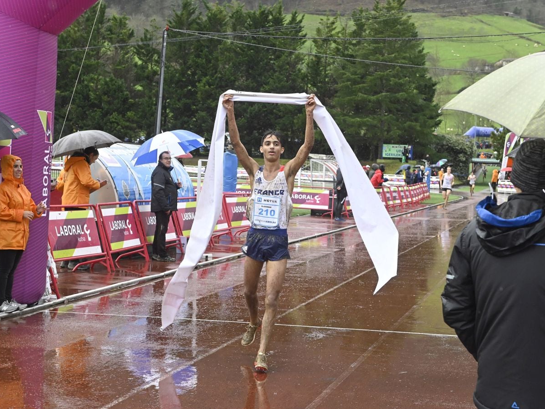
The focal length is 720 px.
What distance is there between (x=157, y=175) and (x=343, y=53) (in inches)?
2420

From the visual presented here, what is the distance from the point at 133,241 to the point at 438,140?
62500mm

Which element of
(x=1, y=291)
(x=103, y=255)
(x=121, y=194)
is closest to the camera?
(x=1, y=291)

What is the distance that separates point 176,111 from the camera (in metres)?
68.2

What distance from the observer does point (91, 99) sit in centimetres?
6220

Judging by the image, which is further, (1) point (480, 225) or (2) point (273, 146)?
(2) point (273, 146)

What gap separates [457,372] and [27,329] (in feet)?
14.7

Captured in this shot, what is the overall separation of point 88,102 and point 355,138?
25.7 metres

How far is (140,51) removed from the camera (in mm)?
68613

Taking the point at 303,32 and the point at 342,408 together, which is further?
the point at 303,32

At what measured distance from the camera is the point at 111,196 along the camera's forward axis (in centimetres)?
1492

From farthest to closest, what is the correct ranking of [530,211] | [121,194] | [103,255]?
1. [121,194]
2. [103,255]
3. [530,211]

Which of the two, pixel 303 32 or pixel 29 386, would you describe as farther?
pixel 303 32

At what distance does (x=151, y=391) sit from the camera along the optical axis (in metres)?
5.58

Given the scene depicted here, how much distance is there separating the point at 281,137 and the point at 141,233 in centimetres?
722

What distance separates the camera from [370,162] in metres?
71.4

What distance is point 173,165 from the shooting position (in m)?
18.4

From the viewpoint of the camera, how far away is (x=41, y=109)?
27.5ft

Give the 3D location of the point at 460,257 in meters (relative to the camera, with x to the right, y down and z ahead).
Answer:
(0.85, 0.24, 3.21)

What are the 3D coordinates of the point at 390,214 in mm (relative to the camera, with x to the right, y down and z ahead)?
(4645, 383, 28083)

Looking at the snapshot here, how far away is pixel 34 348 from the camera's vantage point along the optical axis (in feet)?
22.5

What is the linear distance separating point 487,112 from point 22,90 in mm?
5863

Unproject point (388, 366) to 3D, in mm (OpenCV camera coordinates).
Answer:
(1043, 1460, 6431)
